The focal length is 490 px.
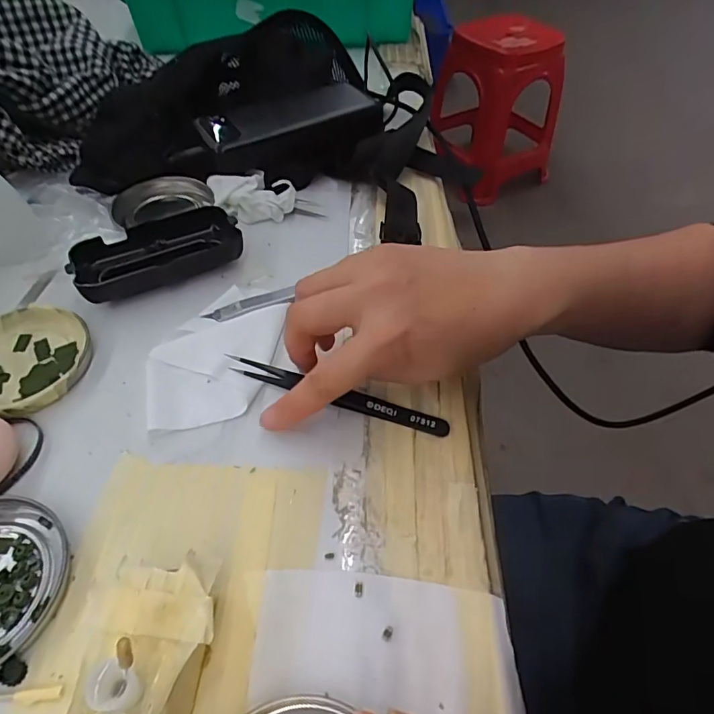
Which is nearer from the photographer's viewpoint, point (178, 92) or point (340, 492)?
point (340, 492)

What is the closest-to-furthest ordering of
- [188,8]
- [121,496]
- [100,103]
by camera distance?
[121,496] < [100,103] < [188,8]

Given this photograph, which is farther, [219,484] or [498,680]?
[219,484]

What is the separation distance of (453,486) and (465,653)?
7.3 centimetres

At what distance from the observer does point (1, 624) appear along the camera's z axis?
20.9 centimetres

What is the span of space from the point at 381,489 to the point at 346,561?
0.039 metres

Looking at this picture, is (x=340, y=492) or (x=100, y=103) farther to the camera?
(x=100, y=103)

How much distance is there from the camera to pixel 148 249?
35.6cm

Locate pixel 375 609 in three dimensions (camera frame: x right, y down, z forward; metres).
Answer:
(0.008, 0.110, 0.214)

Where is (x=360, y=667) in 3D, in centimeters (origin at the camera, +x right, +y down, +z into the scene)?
(0.2, 12.7, 20.1)

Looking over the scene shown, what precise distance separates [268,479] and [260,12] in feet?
1.952

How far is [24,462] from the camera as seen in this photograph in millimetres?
253

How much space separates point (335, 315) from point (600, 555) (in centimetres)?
29.9

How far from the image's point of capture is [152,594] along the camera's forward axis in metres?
0.187

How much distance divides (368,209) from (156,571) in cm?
31.1

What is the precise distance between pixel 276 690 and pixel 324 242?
28.6 centimetres

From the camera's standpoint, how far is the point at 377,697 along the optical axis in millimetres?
194

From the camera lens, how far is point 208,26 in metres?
0.606

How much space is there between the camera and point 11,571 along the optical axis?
0.729 feet

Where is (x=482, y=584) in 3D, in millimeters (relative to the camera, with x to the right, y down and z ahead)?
(57, 102, 221)

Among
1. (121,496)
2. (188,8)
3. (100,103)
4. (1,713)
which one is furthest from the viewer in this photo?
(188,8)

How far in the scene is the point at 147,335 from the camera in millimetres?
312

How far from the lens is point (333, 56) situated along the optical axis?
19.53 inches
